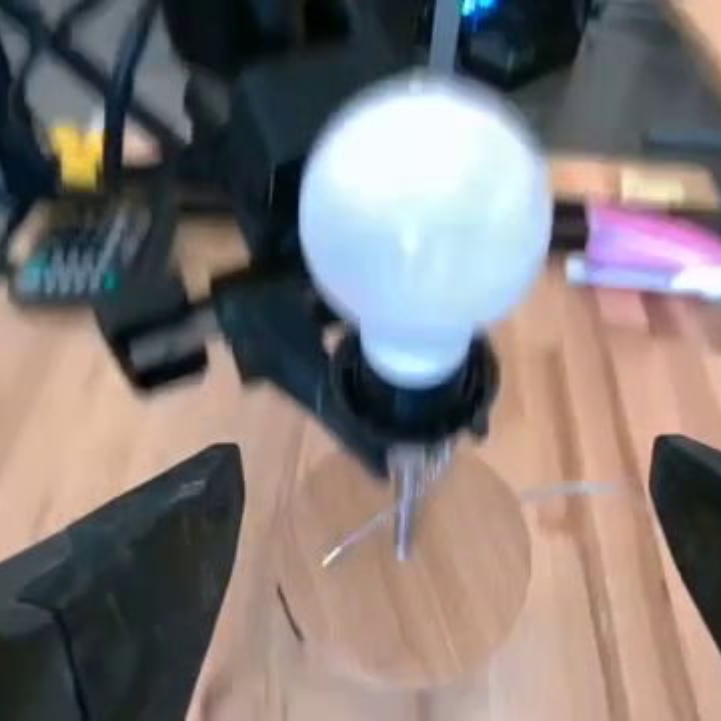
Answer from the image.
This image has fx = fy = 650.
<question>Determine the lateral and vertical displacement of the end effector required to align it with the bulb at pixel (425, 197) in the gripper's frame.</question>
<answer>0.4 centimetres to the left / 4.1 centimetres up</answer>
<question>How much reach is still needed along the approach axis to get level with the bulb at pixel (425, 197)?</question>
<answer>~4.5 centimetres</answer>
